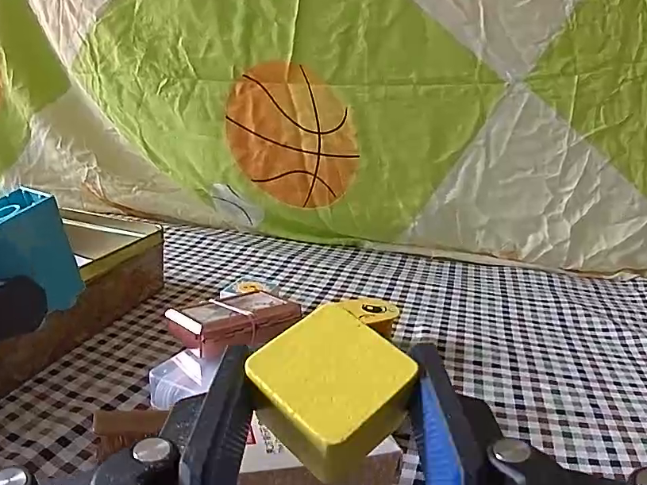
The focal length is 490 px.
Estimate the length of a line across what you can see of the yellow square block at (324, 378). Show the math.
True size ≈ 3.3 cm
Endpoints: (281, 334), (383, 437)
Size in the image = √((383 - 281)² + (437 - 334)²) = 145 px
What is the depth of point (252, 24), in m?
0.504
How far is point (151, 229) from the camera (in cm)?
40.6
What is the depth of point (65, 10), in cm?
52.7
